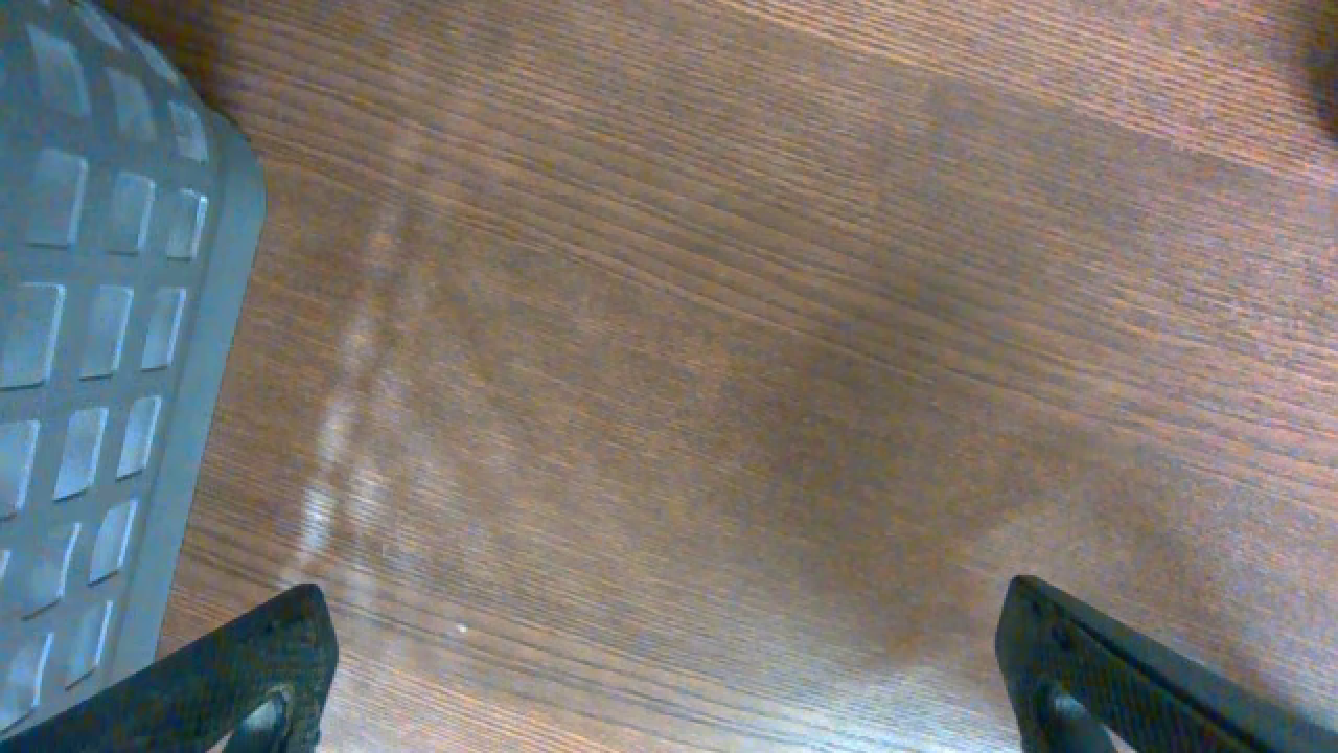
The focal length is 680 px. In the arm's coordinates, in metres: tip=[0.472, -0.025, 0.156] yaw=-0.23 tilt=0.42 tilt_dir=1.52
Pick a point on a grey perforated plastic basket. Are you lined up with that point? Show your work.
Grey perforated plastic basket: pixel (132, 189)
Going straight down, the gripper lands at: (700, 450)
Offset right in the picture ≈ -0.154 m
Offset up in the picture ≈ 0.080 m
Picture right, in the arm's axes = (cos(yaw), sin(yaw)) = (cos(-0.23), sin(-0.23)) = (0.974, -0.228)
Picture up, in the arm's axes = (-sin(yaw), cos(yaw)) = (0.228, 0.974)
Move = offset right * picture right + offset up * picture up = -0.154 * (0.974, -0.228) + 0.080 * (0.228, 0.974) = (-0.132, 0.113) m
New position = tip + move = (0.472, -0.025) + (-0.132, 0.113) = (0.340, 0.088) m
Distance to move = sqrt((-0.132)^2 + 0.113^2) = 0.174 m
Lined up (within 0.02 m)? 0.174 >= 0.02, so no
